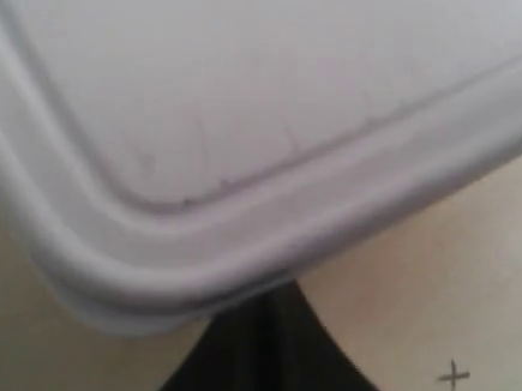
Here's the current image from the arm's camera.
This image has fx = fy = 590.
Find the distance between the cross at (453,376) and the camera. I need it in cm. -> 16.7 cm
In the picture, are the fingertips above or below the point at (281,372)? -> above
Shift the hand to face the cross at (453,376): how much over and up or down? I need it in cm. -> 5.3 cm to the right; 4.2 cm down
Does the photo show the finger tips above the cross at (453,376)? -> yes
